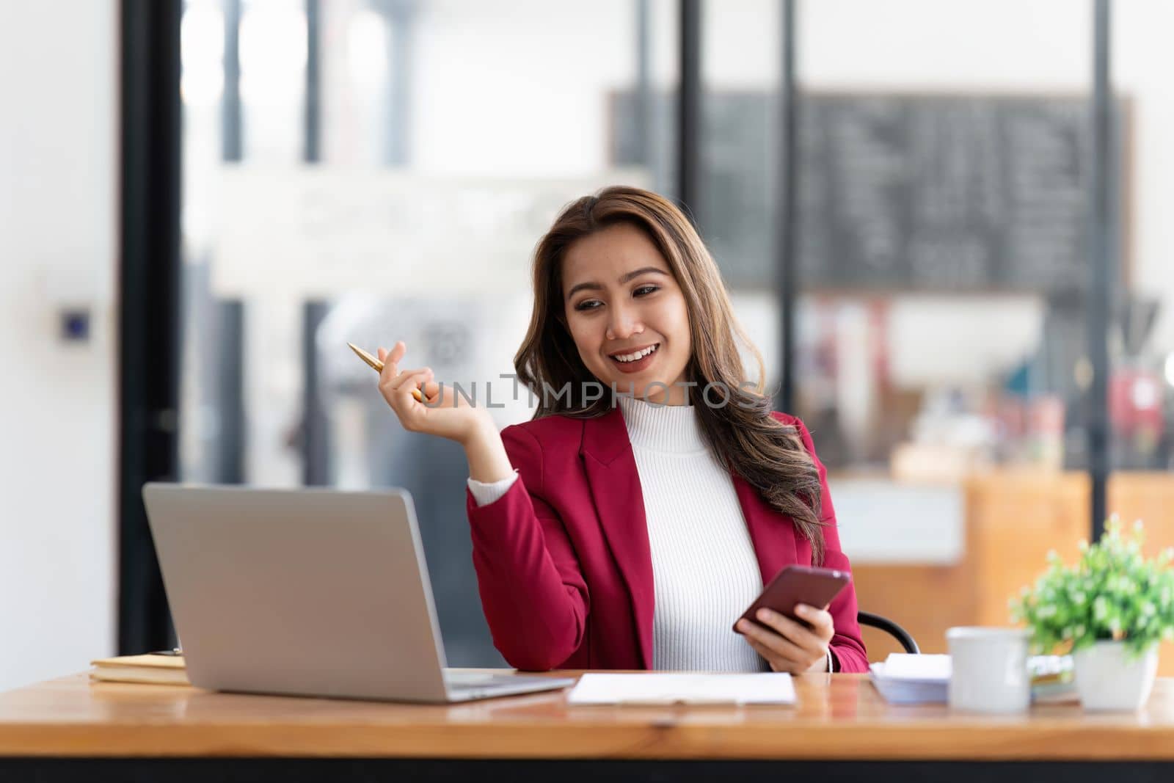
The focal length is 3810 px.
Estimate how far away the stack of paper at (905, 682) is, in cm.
424.6
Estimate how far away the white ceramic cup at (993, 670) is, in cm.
414.9
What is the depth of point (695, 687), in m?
4.240
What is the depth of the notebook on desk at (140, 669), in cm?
441.3
